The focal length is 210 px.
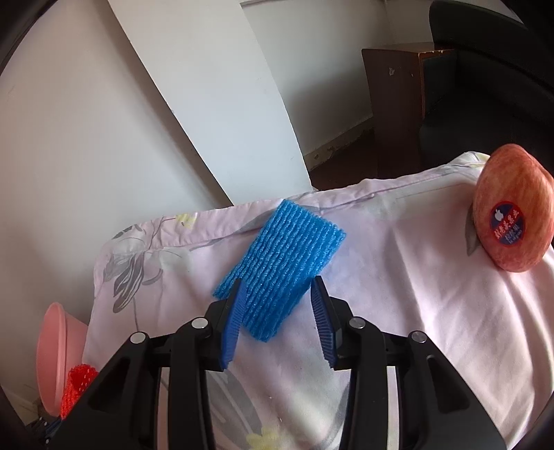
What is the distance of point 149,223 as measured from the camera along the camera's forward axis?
0.780ft

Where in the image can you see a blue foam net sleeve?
[280, 255]

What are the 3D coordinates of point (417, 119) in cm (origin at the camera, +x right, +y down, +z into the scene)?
(38.4, -29.8, 44.2)

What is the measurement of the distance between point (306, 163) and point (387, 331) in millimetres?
990

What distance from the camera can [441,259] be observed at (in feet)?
0.35

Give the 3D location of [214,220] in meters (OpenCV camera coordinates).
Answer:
(-0.060, -0.007, 0.196)

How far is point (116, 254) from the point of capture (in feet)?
0.75

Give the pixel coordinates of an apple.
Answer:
(512, 214)

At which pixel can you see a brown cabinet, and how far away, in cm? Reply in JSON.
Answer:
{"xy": [394, 97], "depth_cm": 44.9}

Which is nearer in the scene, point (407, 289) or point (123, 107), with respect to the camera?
point (407, 289)

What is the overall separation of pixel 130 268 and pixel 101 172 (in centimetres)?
46.4

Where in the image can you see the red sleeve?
(77, 387)

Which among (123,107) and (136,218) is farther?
(136,218)

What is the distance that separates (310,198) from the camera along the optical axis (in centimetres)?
16.7

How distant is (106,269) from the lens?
8.93 inches

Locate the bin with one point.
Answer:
[55, 352]

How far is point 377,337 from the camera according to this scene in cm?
6.6

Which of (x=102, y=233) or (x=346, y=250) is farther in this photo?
(x=102, y=233)

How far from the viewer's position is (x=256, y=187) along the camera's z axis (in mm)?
642

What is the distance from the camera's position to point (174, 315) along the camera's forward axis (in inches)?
6.13

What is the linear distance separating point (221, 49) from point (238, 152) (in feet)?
0.96

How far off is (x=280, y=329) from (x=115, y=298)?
0.22m
